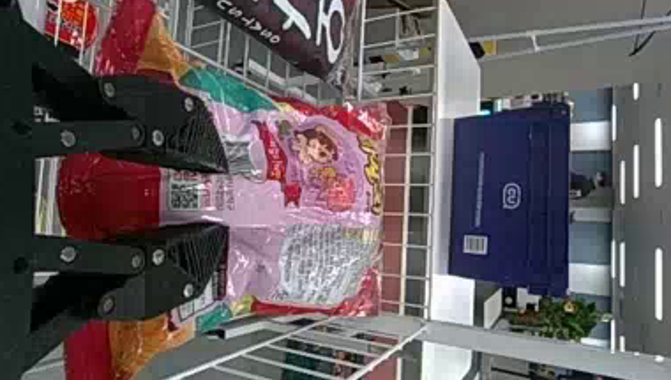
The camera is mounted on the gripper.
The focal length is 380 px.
1. Work out how far pixel (417, 327) is from the camera's viewpoint. Tell me briefly.
About 12.3 inches.
2. How far back from the lens is pixel (558, 347)? Tell me briefly.
Around 10.8 inches.
3. Please determine how far apart pixel (417, 327) and pixel (537, 228) are. Tell me briefly.
Close to 34.0 inches.
4. Which is nearer to us in this shot, pixel (557, 241) or pixel (555, 71)? Tell me briefly.
Pretty sure it's pixel (557, 241).
5. Of pixel (606, 71) and pixel (537, 228), which has the smaller depth? Tell me briefly.
Pixel (537, 228) is in front.
6. Find the distance between pixel (493, 154) and pixel (558, 347). Tell me briefly.
approx 36.7 inches
7. Estimate how far pixel (606, 71) lies from pixel (555, 71) in the physical scene. Tell me briefly.
That's roughly 10.2 inches.
8. How far into the scene is pixel (493, 154), counting from the camera? Tell me briefly.
I'd estimate 44.4 inches.
